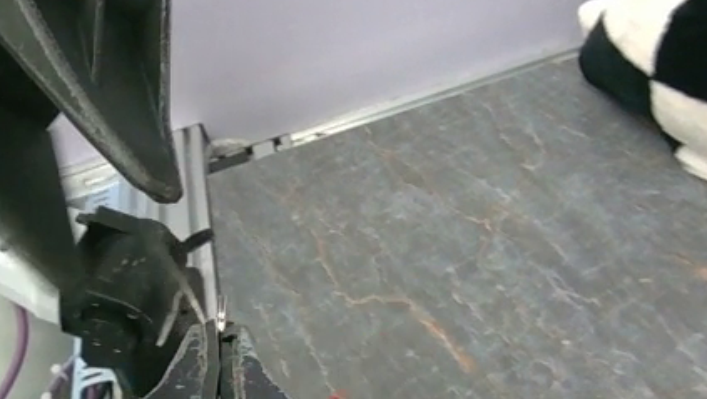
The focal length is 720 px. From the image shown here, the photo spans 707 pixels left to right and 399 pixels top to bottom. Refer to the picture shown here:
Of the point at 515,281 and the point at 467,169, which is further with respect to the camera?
the point at 467,169

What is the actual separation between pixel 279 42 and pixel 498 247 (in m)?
0.31

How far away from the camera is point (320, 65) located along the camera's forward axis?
0.75m

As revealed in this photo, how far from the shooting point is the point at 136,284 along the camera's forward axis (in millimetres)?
425

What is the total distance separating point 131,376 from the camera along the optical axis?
18.41 inches

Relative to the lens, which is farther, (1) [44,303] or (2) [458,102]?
(2) [458,102]

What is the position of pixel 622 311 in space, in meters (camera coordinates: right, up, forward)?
(0.173, -0.075, 0.505)

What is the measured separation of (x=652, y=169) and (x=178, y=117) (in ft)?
1.45

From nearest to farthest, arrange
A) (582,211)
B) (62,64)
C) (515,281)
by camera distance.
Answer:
1. (62,64)
2. (515,281)
3. (582,211)

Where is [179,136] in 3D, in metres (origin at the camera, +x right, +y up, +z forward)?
(-0.185, 0.067, 0.754)

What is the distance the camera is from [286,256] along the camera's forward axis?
602 mm

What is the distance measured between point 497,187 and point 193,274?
0.841 feet

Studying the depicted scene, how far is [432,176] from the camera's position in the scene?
0.63 meters

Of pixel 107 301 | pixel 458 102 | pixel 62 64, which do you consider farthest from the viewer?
pixel 458 102

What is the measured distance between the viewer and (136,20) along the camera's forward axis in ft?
0.72

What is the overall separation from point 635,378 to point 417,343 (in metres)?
0.14

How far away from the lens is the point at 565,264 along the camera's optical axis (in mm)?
541

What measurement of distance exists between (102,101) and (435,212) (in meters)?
0.44

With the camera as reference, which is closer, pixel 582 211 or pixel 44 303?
pixel 44 303

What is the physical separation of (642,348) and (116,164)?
1.322 ft

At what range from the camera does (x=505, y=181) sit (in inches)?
24.14

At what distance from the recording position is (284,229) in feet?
2.06

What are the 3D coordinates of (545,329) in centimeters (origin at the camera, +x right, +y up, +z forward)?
(12.6, -8.8, 50.5)
